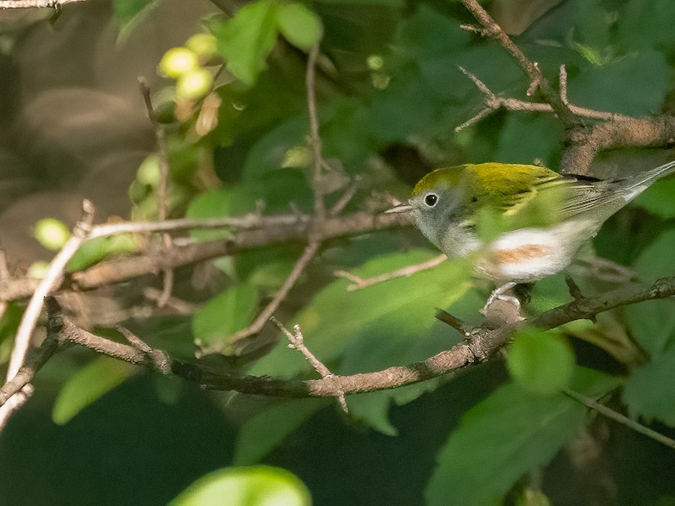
Report the longest visible dimension of the green leaf at (381, 327). Reply in plain English.
Answer:
close to 3.8 inches
3 inches wide hole, the green leaf at (381, 327) pass or not
Answer:
Yes.
Give me the range from the camera to the green leaf at (381, 327). Reply in plain English.
Answer:
Maybe 19.6 inches.
How much distance separates the camera from the thin twig at (435, 361)? Reply in plain English.
Answer:
It's roughly 15.4 inches from the lens.
